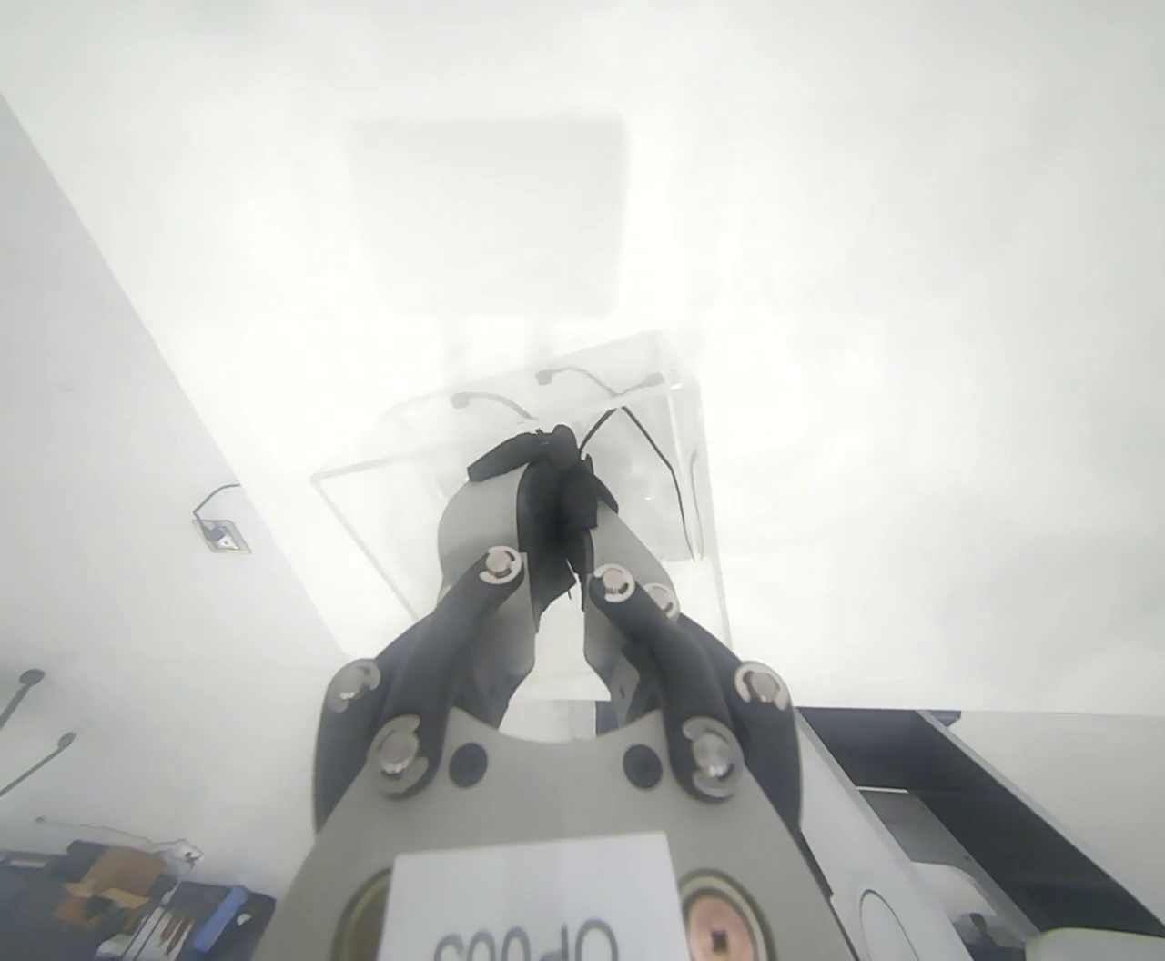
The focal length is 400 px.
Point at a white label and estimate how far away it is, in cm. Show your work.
Position in the image: (584, 899)
Endpoints: (389, 896), (677, 896)
Span in pixels = 677 - 389 = 288 px
Physical span ≈ 3.4 cm
Depth = focal length × physical span / span in pixels = 400 × 3.4 / 288 = 4.7 cm
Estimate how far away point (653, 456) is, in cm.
13.7
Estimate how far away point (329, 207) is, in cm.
10.5
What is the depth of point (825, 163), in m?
0.09
